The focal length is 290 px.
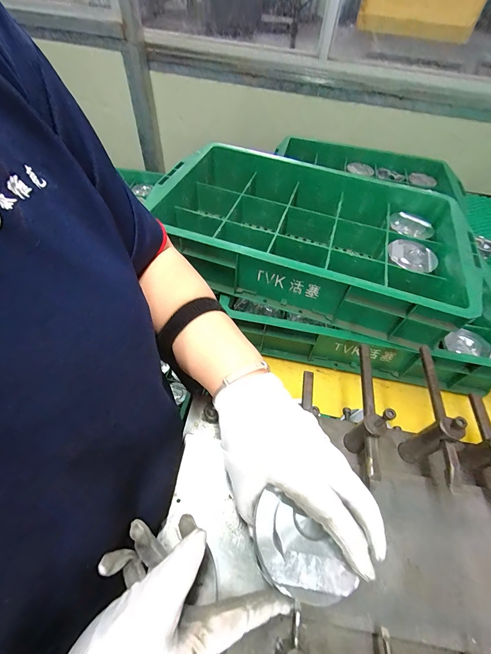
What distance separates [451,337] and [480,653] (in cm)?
42.5

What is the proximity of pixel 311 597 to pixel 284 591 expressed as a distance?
0.086ft

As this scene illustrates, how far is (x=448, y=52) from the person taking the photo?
0.983 meters

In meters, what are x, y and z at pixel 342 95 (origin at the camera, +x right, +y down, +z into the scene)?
(0.347, -0.824, 1.043)

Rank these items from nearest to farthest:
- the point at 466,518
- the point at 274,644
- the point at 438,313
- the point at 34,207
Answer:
the point at 34,207 < the point at 274,644 < the point at 466,518 < the point at 438,313

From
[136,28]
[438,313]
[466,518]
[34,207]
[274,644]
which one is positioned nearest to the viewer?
[34,207]

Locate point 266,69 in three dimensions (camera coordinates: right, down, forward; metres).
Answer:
(0.077, -0.929, 1.056)

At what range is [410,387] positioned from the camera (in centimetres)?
52.7

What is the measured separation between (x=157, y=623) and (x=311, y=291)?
382 mm

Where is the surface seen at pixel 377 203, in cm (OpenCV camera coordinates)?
(26.8, -25.0, 59.2)

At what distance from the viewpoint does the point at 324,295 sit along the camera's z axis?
437mm

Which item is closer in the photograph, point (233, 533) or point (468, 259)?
point (233, 533)

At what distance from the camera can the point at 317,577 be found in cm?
20.3

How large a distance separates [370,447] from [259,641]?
0.175 meters

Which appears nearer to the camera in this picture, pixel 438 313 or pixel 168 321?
pixel 168 321

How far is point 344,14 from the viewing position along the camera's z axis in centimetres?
95.2

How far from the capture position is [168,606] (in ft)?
0.576

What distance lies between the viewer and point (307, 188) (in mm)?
616

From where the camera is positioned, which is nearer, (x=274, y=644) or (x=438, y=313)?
(x=274, y=644)

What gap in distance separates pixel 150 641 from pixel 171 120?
1524mm

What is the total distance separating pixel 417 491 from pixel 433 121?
116.1 cm

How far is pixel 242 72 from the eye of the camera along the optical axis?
1098 millimetres

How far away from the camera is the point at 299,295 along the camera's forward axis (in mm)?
454
